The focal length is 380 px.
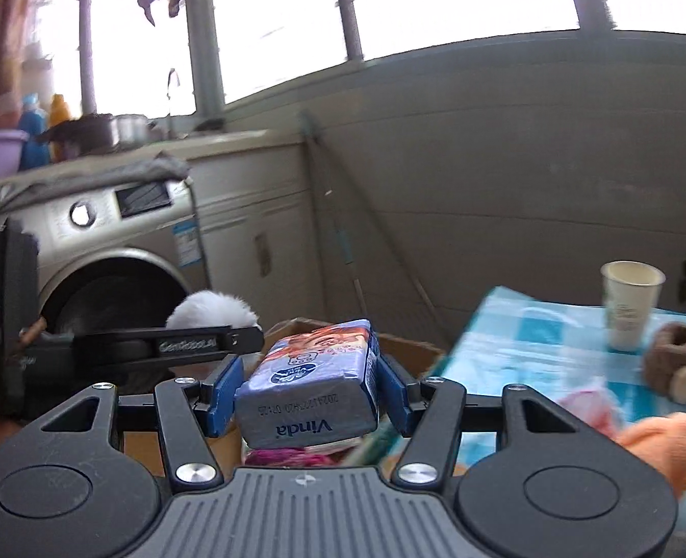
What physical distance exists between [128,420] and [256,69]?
1568mm

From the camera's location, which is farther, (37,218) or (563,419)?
(37,218)

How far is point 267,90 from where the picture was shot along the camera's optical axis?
1318 mm

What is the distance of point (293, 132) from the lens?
1.24 meters

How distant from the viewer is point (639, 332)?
30.2 centimetres

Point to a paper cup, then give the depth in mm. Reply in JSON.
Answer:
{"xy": [630, 302], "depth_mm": 298}

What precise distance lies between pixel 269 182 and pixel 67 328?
76.4 cm

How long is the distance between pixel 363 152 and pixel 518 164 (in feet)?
1.63

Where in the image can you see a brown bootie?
[678, 361]

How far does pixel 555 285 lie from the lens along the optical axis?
0.92m

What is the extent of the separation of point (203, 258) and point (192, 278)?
0.205ft

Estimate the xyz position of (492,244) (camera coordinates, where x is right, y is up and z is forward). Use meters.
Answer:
(0.419, 0.094, 1.006)

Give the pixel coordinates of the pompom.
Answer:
[212,311]

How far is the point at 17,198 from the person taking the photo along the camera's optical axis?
553 mm

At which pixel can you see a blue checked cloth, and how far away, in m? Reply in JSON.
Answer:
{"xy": [534, 336], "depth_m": 0.378}

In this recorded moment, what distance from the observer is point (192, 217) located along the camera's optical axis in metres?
0.89

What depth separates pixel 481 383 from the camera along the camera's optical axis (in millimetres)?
323

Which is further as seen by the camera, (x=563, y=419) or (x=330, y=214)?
(x=330, y=214)

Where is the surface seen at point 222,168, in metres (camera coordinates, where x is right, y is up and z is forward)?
(-0.347, 0.323, 1.036)

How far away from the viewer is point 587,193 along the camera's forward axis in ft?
2.60

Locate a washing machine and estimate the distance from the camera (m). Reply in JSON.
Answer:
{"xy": [117, 254], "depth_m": 0.714}

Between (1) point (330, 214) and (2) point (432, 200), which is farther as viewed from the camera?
(1) point (330, 214)

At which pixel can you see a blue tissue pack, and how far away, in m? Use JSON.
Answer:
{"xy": [313, 382], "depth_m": 0.108}
